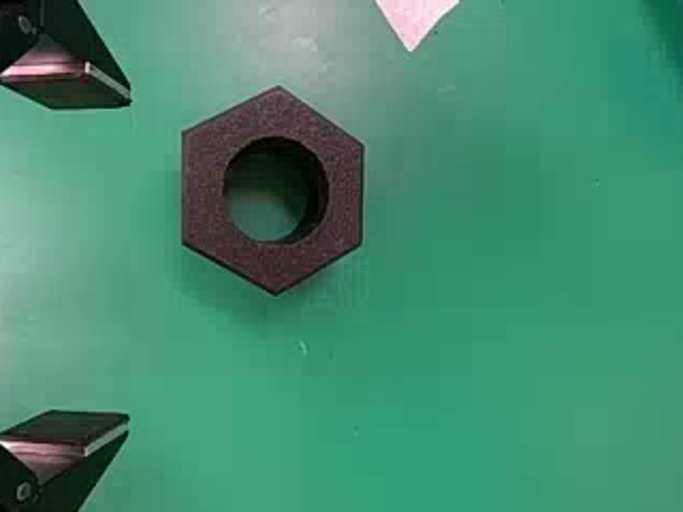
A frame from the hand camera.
- breadth of the nut at (272, 122): 0.083 m
